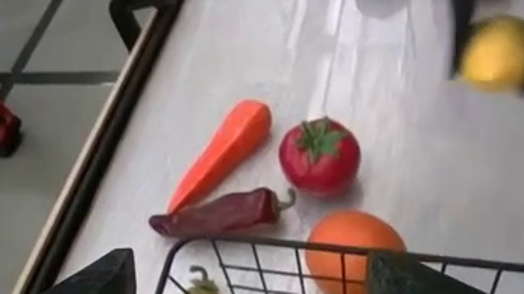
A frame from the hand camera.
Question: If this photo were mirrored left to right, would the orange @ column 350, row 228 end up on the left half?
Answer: Yes

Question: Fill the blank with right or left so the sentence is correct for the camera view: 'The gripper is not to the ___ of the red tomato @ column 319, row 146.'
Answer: Right

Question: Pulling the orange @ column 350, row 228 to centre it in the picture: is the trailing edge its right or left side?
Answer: Right

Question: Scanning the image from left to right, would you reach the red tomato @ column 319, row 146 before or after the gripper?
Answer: After

